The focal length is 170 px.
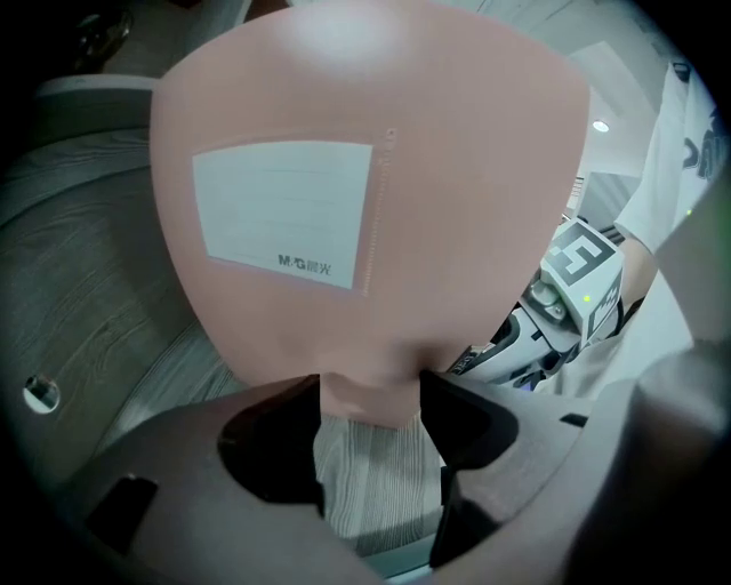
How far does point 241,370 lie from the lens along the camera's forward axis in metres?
0.172

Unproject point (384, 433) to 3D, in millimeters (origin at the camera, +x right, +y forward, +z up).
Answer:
(22, 181, -183)

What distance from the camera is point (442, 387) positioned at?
52mm

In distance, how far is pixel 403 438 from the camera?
17.8cm

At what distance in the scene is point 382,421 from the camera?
0.573ft

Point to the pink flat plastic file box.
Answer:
(377, 230)

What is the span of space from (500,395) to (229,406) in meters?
0.072

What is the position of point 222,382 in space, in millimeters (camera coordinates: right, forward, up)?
(-211, 189, -134)

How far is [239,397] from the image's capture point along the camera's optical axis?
3.9 cm

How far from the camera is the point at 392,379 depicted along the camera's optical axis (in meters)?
0.125

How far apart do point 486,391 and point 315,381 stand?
0.063 metres

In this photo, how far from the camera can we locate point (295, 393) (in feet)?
0.169

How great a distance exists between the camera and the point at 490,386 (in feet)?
0.137
